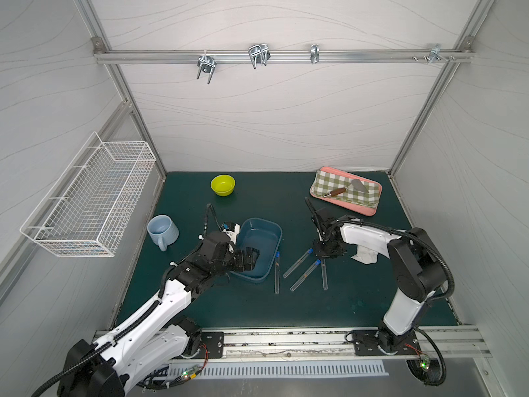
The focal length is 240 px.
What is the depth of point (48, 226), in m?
0.580
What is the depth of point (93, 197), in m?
0.724
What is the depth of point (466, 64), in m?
0.822
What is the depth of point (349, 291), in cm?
86.7
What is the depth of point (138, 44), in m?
0.810
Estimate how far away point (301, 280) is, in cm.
87.6
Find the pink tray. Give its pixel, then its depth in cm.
(371, 211), 107.3 cm
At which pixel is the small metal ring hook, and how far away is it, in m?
(315, 57), 0.793 m
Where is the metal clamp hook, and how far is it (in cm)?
(258, 54), 78.4 cm
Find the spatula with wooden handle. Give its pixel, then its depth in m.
(355, 184), 1.181 m
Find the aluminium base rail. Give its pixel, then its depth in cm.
(239, 345), 76.4 cm
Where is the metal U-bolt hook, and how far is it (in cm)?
(207, 63), 81.8 cm
